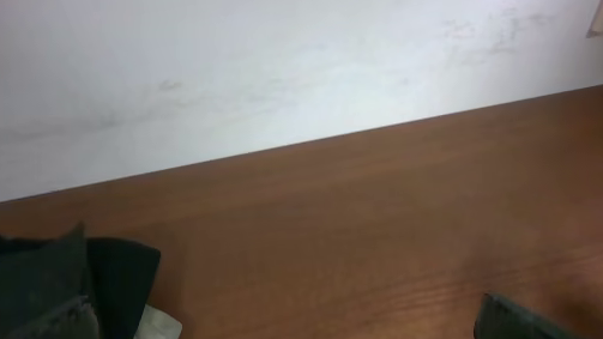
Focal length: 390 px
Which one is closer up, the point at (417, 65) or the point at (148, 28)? point at (148, 28)
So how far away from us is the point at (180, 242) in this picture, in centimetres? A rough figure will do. 61
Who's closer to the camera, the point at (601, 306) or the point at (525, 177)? point at (601, 306)
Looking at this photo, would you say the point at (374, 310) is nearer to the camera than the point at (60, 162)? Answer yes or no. Yes.
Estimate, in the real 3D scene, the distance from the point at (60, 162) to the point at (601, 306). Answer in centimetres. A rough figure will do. 87
